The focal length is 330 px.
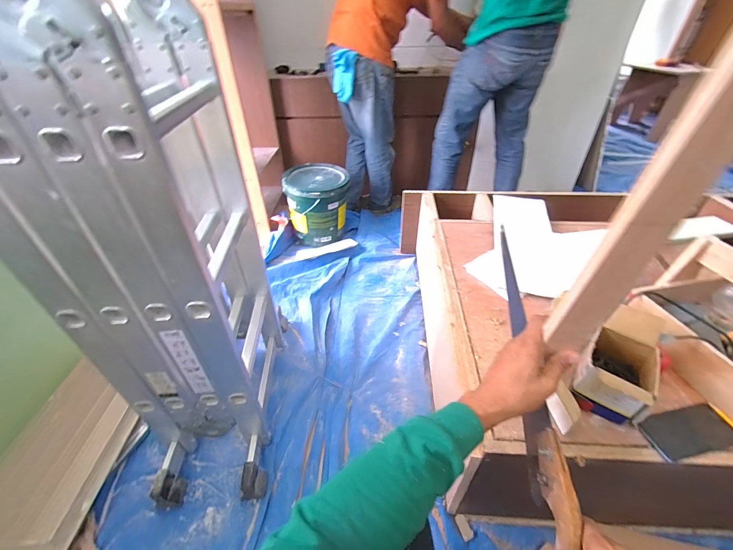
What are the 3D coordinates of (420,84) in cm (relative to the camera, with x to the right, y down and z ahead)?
(25.8, -91.0, 156.2)

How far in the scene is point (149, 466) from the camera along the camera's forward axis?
84.0 cm

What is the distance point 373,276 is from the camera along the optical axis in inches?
57.38

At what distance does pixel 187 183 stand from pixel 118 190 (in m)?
0.403

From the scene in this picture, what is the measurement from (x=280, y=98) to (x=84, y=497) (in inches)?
64.12

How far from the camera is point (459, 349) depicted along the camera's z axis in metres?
0.728

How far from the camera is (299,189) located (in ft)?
4.602

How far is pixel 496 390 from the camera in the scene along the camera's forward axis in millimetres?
426

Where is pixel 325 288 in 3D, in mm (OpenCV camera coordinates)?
(-171, 56, 1349)

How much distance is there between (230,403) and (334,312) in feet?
1.942

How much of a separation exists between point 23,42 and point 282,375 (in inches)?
36.67

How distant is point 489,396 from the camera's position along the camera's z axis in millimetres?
425

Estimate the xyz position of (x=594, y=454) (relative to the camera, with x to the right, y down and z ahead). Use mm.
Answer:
(385, 303, 551)

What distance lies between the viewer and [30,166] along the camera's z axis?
393mm

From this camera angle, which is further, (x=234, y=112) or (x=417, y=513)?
(x=234, y=112)

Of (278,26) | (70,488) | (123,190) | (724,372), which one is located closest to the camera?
(123,190)

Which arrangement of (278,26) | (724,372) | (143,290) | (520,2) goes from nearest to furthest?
(143,290), (724,372), (520,2), (278,26)

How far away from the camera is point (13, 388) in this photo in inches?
41.52

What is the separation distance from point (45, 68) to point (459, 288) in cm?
82.9

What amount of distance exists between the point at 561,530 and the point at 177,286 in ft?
2.049

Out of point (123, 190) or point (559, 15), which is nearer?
point (123, 190)

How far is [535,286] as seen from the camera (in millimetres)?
827

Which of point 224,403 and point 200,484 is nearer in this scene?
point 224,403
